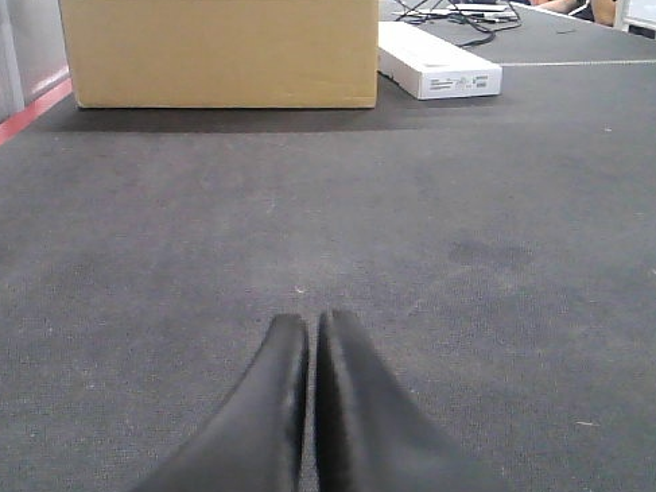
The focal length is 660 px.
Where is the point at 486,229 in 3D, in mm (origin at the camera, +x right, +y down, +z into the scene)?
(142, -15, 600)

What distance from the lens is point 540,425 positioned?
1.230 feet

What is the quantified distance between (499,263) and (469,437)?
206mm

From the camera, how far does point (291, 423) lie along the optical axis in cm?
8.4

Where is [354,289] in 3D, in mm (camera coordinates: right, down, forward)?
(20, 32, 506)

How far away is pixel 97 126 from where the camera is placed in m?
0.905

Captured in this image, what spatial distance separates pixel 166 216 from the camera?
62.9cm

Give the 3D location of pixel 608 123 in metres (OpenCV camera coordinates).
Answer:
(0.383, -0.169, 0.916)

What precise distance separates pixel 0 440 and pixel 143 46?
69.8 centimetres

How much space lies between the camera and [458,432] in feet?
1.210

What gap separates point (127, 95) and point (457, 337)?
2.320ft

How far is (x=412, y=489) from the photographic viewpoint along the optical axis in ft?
0.227

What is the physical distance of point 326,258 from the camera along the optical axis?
21.66 inches

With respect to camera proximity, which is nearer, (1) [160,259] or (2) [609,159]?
(1) [160,259]

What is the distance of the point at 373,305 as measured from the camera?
0.483 metres

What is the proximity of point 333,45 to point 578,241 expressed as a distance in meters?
0.506

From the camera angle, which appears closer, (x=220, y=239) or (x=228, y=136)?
(x=220, y=239)

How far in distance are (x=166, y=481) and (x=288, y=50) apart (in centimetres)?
92.8

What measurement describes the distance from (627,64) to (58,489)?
4.216 ft

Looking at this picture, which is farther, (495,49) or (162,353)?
(495,49)

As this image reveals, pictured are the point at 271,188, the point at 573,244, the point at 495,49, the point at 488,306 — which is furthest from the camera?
the point at 495,49

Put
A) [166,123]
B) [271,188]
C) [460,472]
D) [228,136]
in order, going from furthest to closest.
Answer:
[166,123] → [228,136] → [271,188] → [460,472]

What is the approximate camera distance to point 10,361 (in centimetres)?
42.4
